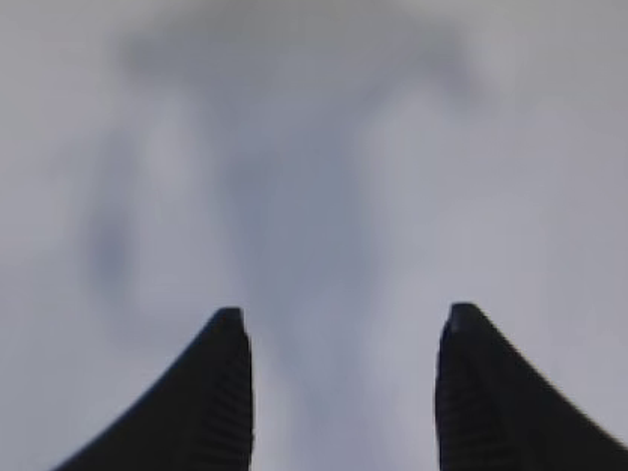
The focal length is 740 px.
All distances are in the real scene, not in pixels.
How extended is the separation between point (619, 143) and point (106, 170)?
27.0 centimetres

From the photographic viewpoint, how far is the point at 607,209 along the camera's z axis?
393 mm

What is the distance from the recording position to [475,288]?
38.6 cm

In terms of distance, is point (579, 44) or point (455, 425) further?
point (579, 44)

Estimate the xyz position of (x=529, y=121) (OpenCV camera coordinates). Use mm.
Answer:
(116, -61, 389)

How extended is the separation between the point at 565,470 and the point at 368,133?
0.316m

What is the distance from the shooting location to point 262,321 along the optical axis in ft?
1.234

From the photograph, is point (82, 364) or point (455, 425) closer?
point (455, 425)

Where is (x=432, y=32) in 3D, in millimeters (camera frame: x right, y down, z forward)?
(63, -108, 383)

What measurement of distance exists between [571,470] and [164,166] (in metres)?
0.318

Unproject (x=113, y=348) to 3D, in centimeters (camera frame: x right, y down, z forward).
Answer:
(-9.6, 5.4, 36.9)

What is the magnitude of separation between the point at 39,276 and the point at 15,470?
90 millimetres

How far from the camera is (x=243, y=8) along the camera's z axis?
37.4 centimetres

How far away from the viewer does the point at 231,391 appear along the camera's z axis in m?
0.100

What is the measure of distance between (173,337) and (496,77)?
0.214 meters

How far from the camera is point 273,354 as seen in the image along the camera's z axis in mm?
377

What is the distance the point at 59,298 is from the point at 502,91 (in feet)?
0.813

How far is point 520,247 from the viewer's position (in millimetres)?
389

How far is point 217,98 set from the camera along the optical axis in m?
0.373

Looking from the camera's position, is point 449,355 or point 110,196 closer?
point 449,355

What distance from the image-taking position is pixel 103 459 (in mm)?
79
